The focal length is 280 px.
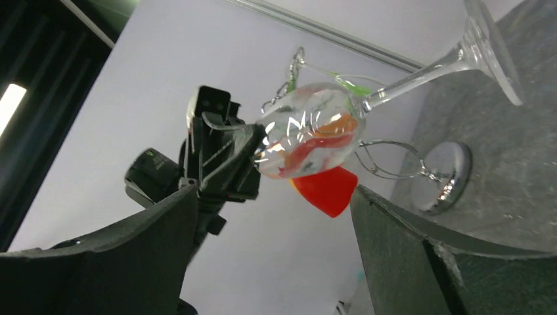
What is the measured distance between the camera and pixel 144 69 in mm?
865

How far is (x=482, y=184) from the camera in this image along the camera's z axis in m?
0.421

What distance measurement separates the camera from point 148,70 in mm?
865

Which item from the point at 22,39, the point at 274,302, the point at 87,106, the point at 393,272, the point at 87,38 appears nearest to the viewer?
the point at 393,272

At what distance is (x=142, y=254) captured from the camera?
0.287ft

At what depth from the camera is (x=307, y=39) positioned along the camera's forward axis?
2.883 ft

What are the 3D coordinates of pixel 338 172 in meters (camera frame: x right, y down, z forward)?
(0.100, 0.023, 0.460)

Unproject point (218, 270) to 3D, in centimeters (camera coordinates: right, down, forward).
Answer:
(-16.5, 31.6, 79.7)

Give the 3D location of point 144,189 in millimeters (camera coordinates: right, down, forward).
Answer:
(-159, 38, 338)

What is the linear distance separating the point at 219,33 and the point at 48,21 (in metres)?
1.735

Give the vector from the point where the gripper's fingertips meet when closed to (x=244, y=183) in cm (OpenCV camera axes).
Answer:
(-2.9, 0.7, 11.7)

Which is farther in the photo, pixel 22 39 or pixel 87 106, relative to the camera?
pixel 22 39

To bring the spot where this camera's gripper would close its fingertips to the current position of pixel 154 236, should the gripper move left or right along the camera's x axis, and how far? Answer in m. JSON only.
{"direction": "left", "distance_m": 0.040}

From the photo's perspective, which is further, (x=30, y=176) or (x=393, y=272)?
(x=30, y=176)

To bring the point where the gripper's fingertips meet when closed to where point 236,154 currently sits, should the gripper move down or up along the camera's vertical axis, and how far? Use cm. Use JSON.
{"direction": "up", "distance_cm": 2.0}

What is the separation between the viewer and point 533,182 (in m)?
0.338

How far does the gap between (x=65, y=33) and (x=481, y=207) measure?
8.484 ft

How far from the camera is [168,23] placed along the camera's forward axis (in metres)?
0.884

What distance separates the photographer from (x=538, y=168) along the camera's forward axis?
0.339 meters

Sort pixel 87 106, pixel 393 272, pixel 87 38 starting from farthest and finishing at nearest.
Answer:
pixel 87 38 > pixel 87 106 > pixel 393 272

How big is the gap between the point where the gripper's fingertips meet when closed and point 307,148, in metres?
0.075

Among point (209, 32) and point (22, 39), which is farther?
point (22, 39)

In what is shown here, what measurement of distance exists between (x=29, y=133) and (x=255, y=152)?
2531mm

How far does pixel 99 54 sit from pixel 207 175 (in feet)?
8.681

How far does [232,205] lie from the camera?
2.685 feet

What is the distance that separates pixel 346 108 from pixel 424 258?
0.145 m

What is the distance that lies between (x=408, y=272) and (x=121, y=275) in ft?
0.269
